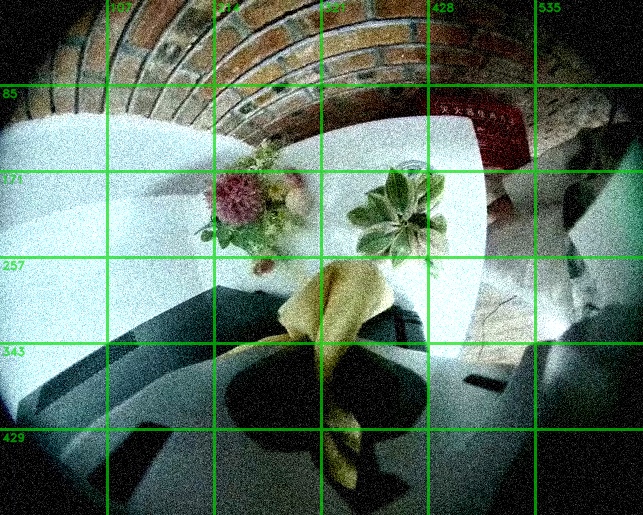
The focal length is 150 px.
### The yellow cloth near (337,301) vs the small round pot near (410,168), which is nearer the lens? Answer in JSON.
{"answer": "yellow cloth"}

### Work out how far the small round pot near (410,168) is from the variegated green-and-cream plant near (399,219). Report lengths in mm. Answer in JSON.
{"answer_mm": 93}

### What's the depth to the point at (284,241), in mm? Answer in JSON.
{"answer_mm": 233}

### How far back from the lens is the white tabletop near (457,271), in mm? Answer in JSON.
{"answer_mm": 158}

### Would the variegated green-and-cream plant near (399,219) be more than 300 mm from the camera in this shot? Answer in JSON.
{"answer": false}

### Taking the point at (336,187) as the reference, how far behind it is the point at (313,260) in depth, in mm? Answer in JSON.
{"answer_mm": 40}

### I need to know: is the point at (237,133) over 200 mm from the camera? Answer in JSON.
{"answer": true}

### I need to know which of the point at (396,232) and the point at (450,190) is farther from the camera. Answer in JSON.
{"answer": "point at (450,190)"}

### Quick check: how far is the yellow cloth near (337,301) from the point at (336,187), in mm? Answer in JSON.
{"answer_mm": 151}

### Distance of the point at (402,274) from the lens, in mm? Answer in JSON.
{"answer_mm": 186}

